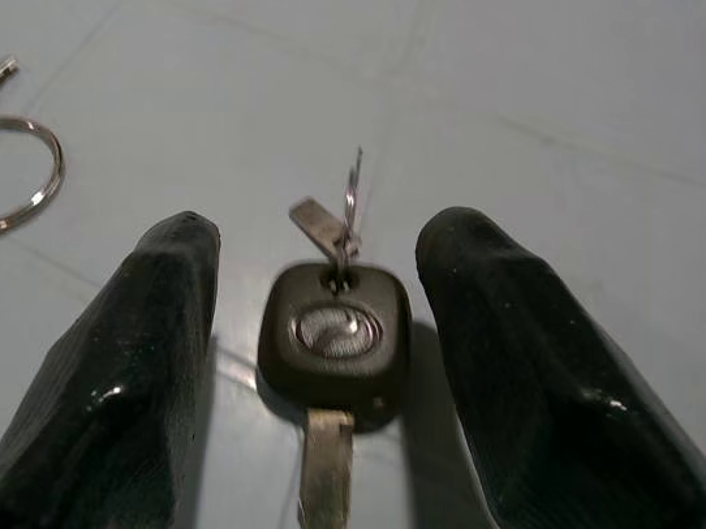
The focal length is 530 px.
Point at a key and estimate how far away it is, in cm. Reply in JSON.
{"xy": [334, 349], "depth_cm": 10.6}
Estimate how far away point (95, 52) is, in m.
0.180
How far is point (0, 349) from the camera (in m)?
0.118
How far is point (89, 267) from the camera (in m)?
0.131
